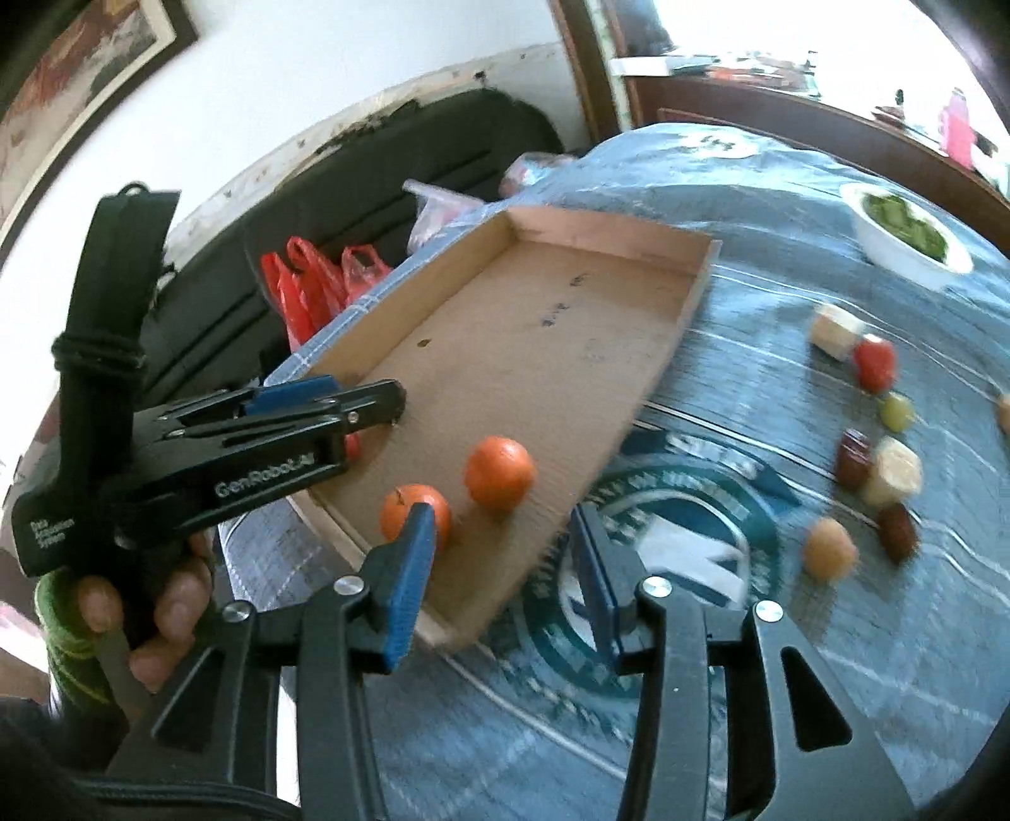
Input: 1.9 cm wide hole, the orange @ (499,474) pass or not
Reply YES or NO.
Output: NO
Input: Please tell me the depth of the orange @ (499,474) as seen from the camera. (in centimeters) Round it.
Output: About 17 cm.
